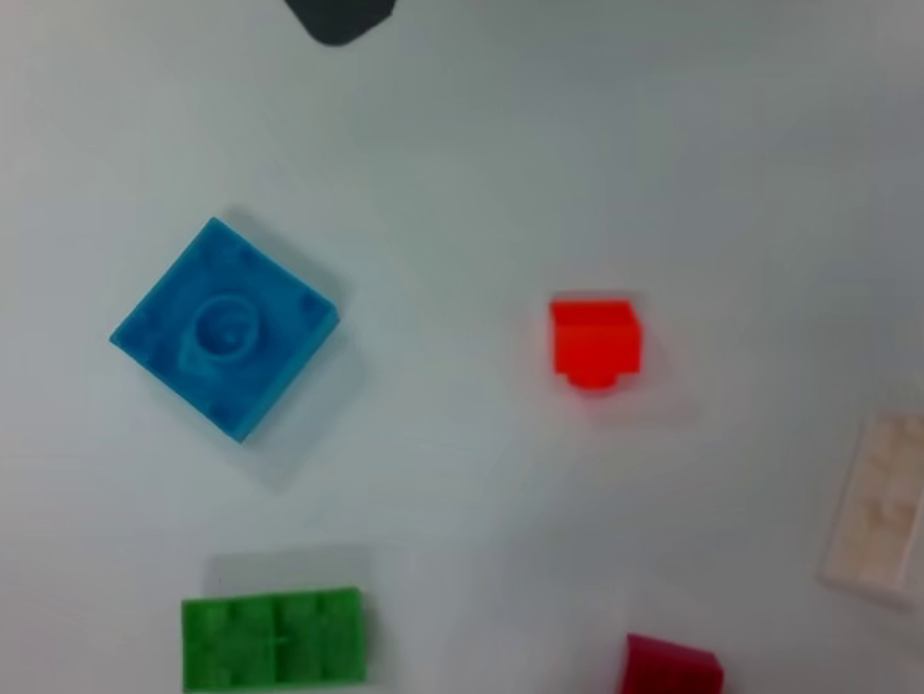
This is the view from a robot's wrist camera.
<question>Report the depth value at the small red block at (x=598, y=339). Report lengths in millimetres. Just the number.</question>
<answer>200</answer>
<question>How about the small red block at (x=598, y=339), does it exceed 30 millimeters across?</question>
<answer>No</answer>
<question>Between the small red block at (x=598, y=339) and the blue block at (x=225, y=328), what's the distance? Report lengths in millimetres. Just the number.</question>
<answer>70</answer>
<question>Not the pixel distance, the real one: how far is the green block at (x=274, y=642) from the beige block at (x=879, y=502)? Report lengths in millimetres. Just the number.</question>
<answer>107</answer>
